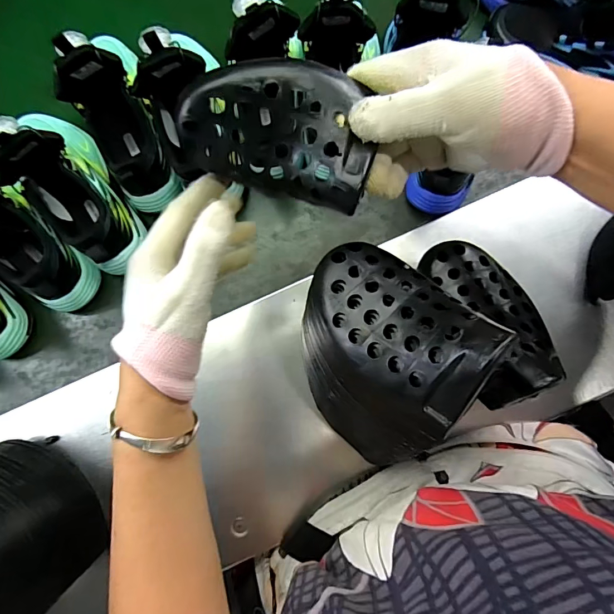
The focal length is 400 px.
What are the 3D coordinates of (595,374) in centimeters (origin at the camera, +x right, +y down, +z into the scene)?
(29.2, 6.8, 40.1)

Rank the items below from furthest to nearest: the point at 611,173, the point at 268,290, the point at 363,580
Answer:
the point at 268,290 > the point at 363,580 > the point at 611,173

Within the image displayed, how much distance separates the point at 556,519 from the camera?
216 mm

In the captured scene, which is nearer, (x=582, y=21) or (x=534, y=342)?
(x=534, y=342)

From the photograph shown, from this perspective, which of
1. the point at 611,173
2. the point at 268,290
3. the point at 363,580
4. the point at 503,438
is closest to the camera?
the point at 611,173

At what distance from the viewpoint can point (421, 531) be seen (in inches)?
9.61

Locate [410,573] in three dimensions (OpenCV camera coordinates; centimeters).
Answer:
(6.0, 15.4, 22.9)

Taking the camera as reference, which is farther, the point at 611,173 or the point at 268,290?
the point at 268,290

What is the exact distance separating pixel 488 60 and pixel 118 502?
1.078ft

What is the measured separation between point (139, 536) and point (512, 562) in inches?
8.35

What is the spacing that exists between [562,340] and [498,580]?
0.295 metres

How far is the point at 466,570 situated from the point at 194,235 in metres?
0.237

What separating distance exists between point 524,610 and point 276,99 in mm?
279

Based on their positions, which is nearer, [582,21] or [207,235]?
[207,235]

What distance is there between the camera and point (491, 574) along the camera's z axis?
191 millimetres

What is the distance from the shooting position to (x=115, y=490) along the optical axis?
0.818 feet

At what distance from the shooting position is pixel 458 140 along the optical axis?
214 millimetres

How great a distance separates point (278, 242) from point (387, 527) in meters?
0.310

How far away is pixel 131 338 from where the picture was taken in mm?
241

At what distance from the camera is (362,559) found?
269 millimetres

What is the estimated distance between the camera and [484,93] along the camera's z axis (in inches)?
7.72

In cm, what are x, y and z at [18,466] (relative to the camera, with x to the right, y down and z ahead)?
(-27.1, 14.9, 37.1)

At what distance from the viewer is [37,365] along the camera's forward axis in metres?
0.465
